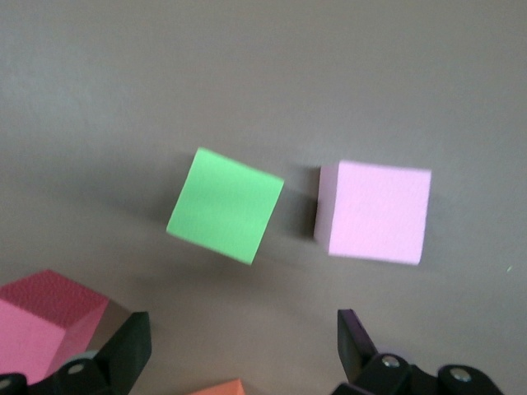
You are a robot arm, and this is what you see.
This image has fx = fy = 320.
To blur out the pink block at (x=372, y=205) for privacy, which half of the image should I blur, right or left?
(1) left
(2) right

2

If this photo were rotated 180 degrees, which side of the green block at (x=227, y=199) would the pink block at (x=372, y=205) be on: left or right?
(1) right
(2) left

2

